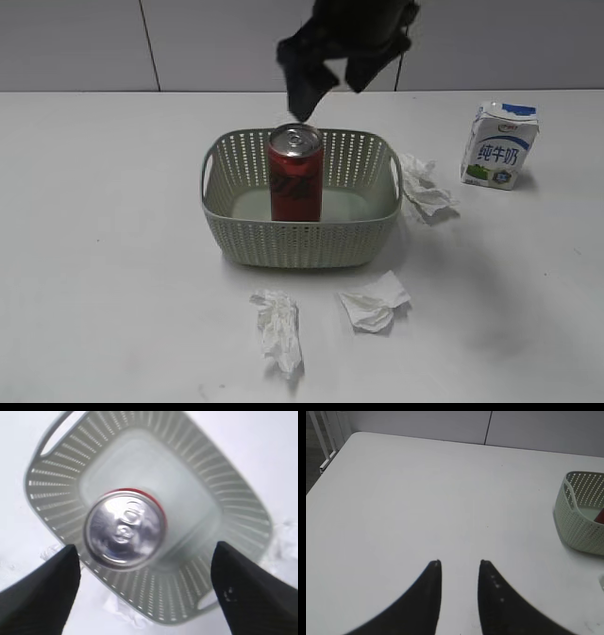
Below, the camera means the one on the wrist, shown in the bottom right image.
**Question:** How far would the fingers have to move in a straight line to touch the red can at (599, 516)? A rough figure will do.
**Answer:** About 37 cm from the red can at (599, 516).

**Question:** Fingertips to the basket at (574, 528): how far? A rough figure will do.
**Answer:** My estimate: 31 cm.

